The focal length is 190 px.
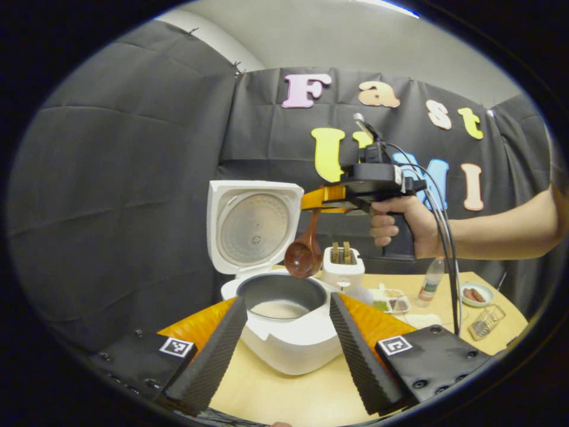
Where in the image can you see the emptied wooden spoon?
[303, 256]

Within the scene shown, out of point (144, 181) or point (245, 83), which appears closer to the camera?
point (144, 181)

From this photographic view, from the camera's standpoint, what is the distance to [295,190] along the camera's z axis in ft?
1.600

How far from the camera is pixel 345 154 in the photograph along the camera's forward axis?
0.925 m

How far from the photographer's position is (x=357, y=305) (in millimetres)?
114

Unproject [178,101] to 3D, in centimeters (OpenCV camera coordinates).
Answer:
(-50.7, -61.0, 64.2)

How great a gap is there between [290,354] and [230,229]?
0.325 meters

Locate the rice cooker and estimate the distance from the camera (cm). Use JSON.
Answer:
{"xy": [284, 320], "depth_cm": 31.7}

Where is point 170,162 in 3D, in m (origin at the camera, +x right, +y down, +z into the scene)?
(-0.505, -0.261, 0.707)

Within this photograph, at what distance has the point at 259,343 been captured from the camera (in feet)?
0.982

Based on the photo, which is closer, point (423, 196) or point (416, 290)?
point (416, 290)

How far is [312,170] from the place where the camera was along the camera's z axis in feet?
3.120

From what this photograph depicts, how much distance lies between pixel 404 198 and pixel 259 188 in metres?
0.291

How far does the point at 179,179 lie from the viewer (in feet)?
2.512

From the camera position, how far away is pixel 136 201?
57.7 cm

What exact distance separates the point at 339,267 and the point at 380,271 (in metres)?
0.529

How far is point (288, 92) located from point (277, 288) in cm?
119.1

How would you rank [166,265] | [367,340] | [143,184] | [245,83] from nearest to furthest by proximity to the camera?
[367,340] < [143,184] < [166,265] < [245,83]

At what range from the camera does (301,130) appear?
95.0 centimetres
